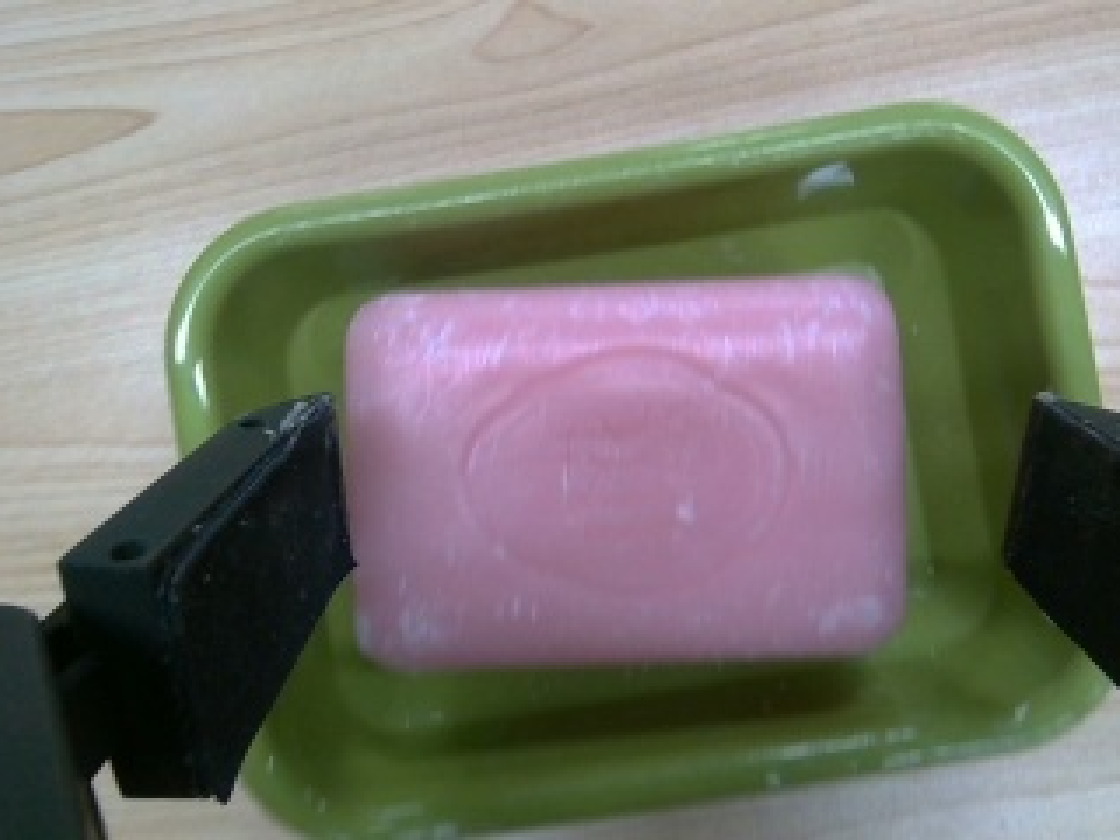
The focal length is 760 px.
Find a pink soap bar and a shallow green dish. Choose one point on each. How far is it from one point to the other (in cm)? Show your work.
Pink soap bar: pixel (628, 442), depth ~ 10.1 cm
Shallow green dish: pixel (901, 194), depth ~ 11.8 cm
Gap in the image plane ~ 5.8 cm
Depth gap = 11.8 - 10.1 = 1.7 cm
Distance = sqrt(gap in the image plane**2 + depth gap**2) = sqrt(5.8**2 + 1.7**2) = 6.0 cm
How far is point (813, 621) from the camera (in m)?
0.102
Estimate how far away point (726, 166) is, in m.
0.106
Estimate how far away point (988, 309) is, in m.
0.117
